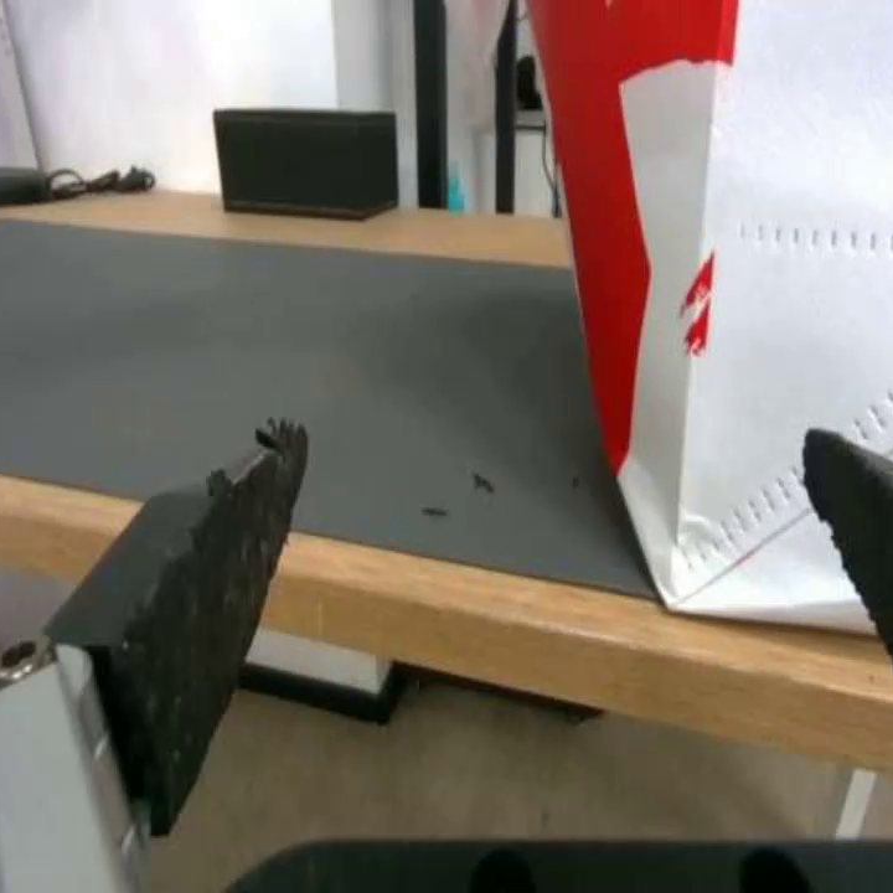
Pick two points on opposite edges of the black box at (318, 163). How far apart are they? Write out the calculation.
True size ≈ 22.7 cm
Opposite edges: (218, 161), (396, 166)
Size in pixels = √((396 − 218)² + (166 − 161)²) = 178 px
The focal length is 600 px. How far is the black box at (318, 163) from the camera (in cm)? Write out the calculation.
Distance from the camera = focal length × true size / size in pixels = 600 × 22.7 / 178 = 76.5 cm
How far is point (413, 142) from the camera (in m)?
1.093
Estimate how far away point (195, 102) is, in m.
0.895
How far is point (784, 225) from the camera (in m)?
0.185
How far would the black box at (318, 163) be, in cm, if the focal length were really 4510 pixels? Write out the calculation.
Distance from the camera = focal length × true size / size in pixels = 4510 × 22.7 / 178 = 575.2 cm
